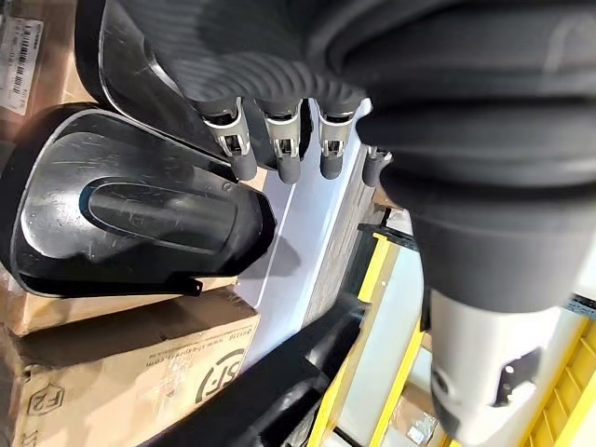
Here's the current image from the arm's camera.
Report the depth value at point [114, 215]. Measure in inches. Approximately 10.8 inches.
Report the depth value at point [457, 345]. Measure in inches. Approximately 2.6 inches.
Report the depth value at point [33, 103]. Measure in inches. Approximately 9.6 inches.
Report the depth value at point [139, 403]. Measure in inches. Approximately 12.4 inches.
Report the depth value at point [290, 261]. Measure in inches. Approximately 18.4 inches.
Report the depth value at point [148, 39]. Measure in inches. Approximately 3.0 inches.
